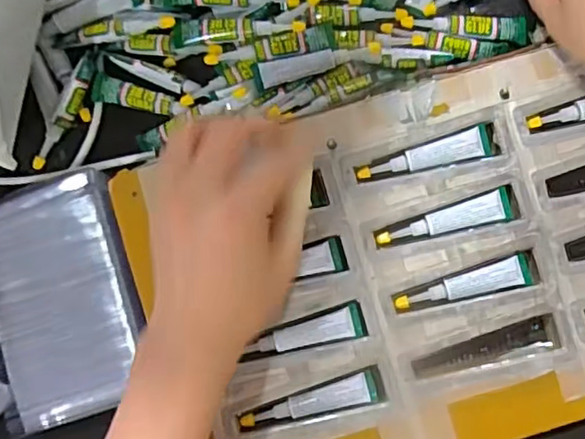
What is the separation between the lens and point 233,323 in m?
0.295

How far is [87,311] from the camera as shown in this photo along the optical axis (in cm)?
40.5

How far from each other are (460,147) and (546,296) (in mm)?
107

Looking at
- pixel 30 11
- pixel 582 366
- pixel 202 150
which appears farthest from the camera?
pixel 30 11

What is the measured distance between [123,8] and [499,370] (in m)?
0.337

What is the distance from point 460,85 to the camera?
14.15 inches

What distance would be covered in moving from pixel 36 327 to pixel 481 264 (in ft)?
0.932

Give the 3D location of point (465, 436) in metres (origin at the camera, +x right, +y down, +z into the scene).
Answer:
(0.105, 0.132, 0.343)

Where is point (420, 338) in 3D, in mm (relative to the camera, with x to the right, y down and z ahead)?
(78, 73, 350)

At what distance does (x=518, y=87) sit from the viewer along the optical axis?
0.354 metres

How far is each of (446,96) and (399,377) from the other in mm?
176

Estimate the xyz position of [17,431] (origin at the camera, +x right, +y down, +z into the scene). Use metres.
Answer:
(-0.169, 0.134, 0.399)

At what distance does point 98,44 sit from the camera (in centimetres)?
42.1

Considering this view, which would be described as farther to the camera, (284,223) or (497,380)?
(497,380)

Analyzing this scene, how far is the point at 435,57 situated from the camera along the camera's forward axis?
385 millimetres

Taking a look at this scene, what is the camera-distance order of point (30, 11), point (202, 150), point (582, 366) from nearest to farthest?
point (202, 150)
point (582, 366)
point (30, 11)

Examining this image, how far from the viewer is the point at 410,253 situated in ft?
1.172

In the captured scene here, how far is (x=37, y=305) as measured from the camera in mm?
406

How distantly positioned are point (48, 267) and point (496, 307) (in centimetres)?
28.5

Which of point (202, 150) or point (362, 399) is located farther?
point (362, 399)

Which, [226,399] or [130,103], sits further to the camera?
[130,103]

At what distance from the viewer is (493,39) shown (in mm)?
387

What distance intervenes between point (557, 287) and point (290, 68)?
221 millimetres
